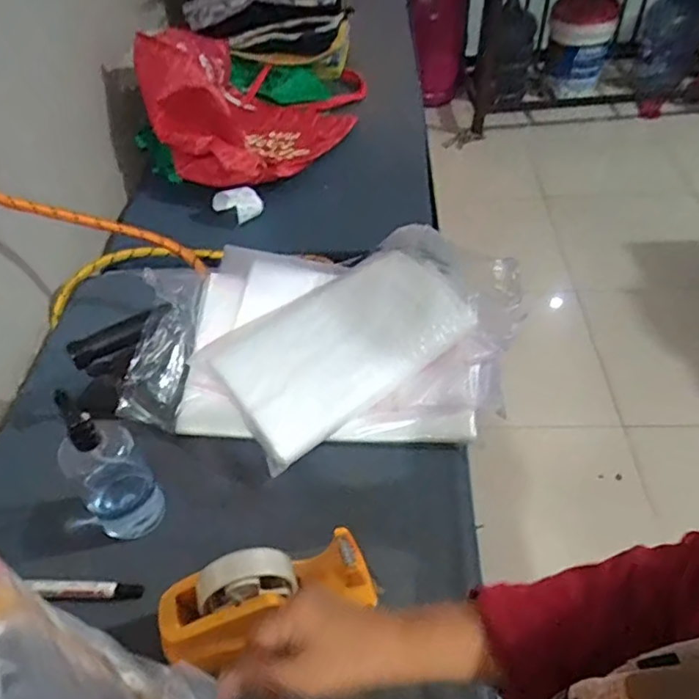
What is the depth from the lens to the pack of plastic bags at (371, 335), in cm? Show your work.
Opposite edges: (187, 380), (523, 316)
Physical size across the line of sight ≈ 43.5 cm
Size in pixels = sqrt((523 - 187)^2 + (380 - 316)^2) = 342 px
Focal length ≈ 580 px
Depth = focal length * physical size / size in pixels = 580 * 43.5 / 342 = 73.8 cm
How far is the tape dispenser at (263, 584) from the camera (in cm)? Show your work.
Opposite edges: (160, 642), (362, 553)
Physical size across the line of sight ≈ 20.2 cm
Size in pixels = sqrt((362 - 160)^2 + (642 - 553)^2) = 221 px
Depth = focal length * physical size / size in pixels = 580 * 20.2 / 221 = 53.0 cm
